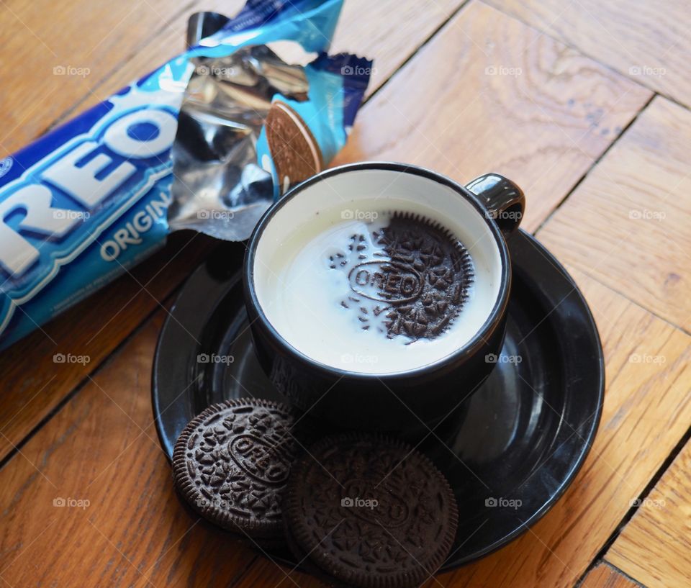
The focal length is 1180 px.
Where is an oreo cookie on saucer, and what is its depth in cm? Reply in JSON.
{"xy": [237, 465], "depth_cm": 34.7}
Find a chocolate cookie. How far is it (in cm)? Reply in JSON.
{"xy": [407, 277], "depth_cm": 36.2}
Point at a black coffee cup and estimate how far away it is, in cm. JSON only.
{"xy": [401, 384], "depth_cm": 33.1}
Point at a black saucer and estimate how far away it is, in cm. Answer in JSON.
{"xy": [497, 418], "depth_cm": 37.2}
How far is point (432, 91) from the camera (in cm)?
45.5
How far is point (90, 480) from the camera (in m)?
0.379
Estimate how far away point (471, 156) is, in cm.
43.8
